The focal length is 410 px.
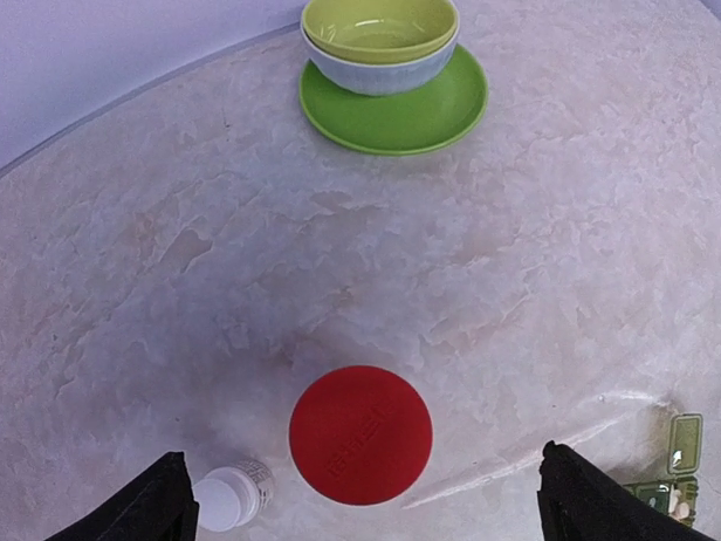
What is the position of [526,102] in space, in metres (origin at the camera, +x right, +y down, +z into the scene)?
(0.141, -0.143, 0.314)

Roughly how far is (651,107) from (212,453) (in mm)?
474

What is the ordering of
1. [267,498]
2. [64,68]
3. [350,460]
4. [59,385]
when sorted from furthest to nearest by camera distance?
[64,68]
[59,385]
[267,498]
[350,460]

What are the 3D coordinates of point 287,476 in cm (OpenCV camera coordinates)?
(-4.5, 12.5, 22.8)

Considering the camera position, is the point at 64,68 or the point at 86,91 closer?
the point at 64,68

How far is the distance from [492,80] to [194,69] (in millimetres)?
279

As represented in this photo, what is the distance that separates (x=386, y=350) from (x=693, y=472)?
0.761ft

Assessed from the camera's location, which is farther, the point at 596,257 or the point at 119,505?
the point at 596,257

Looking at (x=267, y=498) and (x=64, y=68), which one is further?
(x=64, y=68)

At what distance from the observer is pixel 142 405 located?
0.805 ft

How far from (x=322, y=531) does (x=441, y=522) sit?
0.237ft

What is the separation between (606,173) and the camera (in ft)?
0.943

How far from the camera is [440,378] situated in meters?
0.244

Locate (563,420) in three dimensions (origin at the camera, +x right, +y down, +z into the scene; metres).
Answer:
(0.129, 0.095, 0.229)

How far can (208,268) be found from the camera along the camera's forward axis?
0.277 m

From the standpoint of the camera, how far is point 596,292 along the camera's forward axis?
256mm

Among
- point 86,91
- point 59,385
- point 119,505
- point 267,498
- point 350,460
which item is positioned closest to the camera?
point 119,505

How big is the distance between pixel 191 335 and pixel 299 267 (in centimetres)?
8.7

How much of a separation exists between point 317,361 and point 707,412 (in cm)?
29.1

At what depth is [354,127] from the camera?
30.1 centimetres

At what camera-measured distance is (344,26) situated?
292 mm

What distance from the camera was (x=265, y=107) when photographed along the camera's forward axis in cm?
32.4

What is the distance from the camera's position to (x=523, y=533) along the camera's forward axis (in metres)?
0.207
